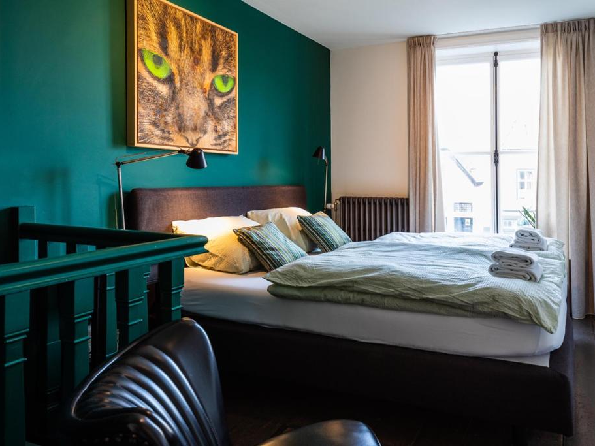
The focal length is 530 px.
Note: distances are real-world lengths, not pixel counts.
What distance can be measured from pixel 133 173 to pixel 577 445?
2.61 m

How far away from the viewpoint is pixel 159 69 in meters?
3.17

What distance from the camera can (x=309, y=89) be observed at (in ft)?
16.8

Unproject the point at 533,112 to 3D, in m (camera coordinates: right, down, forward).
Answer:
(2.19, -1.02, 4.94)

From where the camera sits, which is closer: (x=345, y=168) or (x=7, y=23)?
(x=7, y=23)

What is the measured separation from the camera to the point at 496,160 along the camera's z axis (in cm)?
507

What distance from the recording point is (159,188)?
127 inches

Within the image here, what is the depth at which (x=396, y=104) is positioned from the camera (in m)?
5.22

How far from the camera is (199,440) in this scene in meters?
1.09

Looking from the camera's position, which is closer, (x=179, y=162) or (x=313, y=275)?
(x=313, y=275)

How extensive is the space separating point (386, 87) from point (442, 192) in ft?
3.86

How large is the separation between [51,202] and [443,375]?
1.99 meters

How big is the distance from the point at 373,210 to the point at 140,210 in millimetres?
2817

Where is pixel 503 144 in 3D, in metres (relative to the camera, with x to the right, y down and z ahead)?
(1.96, -0.74, 5.07)

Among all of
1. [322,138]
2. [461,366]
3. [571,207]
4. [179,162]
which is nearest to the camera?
[461,366]

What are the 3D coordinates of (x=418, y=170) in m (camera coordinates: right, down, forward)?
(1.16, -0.51, 5.08)

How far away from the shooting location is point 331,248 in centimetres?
372

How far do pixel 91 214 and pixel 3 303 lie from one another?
176 centimetres

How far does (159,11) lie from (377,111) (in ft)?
8.89

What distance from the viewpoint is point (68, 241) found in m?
2.00

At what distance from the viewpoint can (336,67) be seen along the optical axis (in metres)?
5.49

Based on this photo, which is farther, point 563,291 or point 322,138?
point 322,138

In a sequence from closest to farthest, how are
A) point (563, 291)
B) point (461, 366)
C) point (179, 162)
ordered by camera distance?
point (461, 366)
point (563, 291)
point (179, 162)
